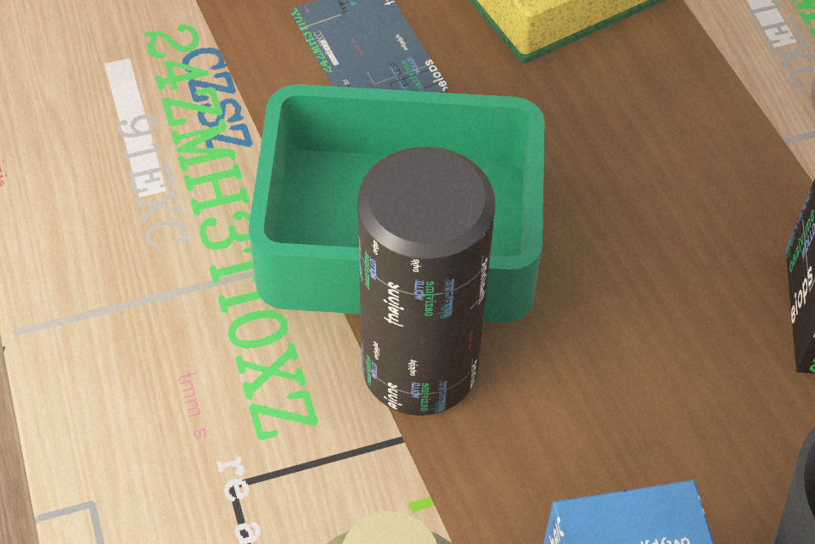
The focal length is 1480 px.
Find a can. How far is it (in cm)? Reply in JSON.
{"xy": [423, 277], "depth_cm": 56.6}
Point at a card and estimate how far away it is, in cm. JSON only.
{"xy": [367, 45], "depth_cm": 78.4}
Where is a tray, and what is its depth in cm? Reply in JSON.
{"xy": [332, 167], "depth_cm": 73.7}
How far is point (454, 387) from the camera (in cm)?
64.8
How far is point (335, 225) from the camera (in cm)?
71.8
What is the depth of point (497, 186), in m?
0.73
